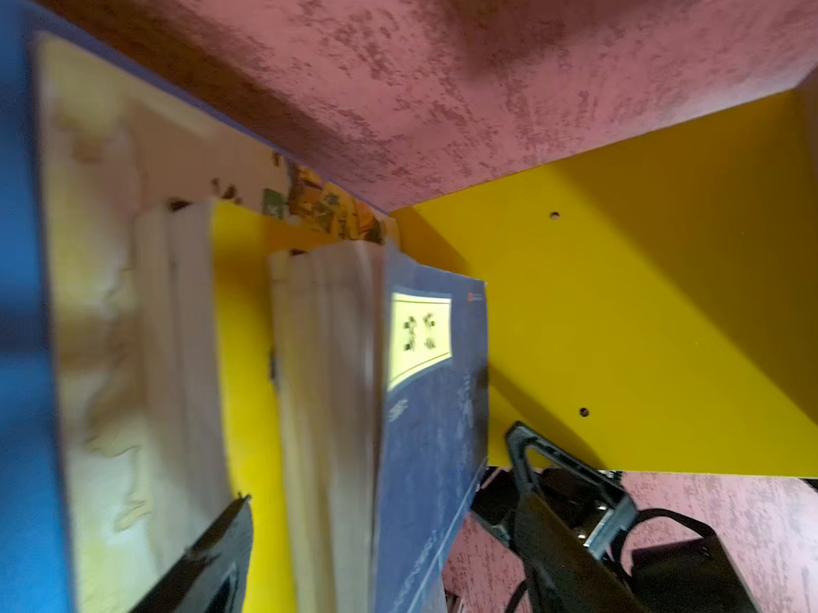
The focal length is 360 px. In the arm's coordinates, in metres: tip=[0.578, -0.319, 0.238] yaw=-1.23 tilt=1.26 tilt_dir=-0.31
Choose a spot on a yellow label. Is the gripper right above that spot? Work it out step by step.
Yellow label: at (422, 315)
Spot straight below the gripper: (270, 512)
Error right in the image ≈ 0.029 m
Error up in the image ≈ 0.064 m
Image right, in the arm's axes = (cos(yaw), sin(yaw)) = (cos(-1.23), sin(-1.23)) = (0.334, -0.942)
Image up, in the arm's axes = (-sin(yaw), cos(yaw)) = (0.942, 0.334)
Move = error right × image right + error up × image up = 0.029 × (0.334, -0.942) + 0.064 × (0.942, 0.334) = (0.070, -0.006) m
Target = tip + move = (0.578, -0.319) + (0.070, -0.006) = (0.648, -0.325) m
Length of the move = √(0.070² + (-0.006)²) = 0.070 m
Lined up (within 0.02 m)? 0.070 ≥ 0.02, so no
